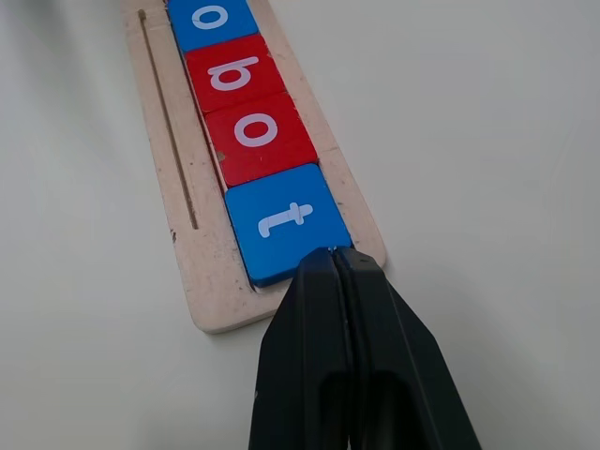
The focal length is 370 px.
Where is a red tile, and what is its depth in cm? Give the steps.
Position in the image: (259, 136)
Edges: (216, 151), (303, 125)
Apparent size = sqrt((303 - 216)**2 + (151 - 125)**2) = 91 px
Real size ~ 3.1 cm
Depth = focal length * real size / apparent size = 370 * 3.1 / 91 = 12.6 cm
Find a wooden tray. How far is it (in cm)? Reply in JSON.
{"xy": [223, 302], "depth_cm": 10.3}
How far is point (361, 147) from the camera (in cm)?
13.1
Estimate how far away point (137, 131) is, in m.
0.14
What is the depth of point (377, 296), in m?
0.07
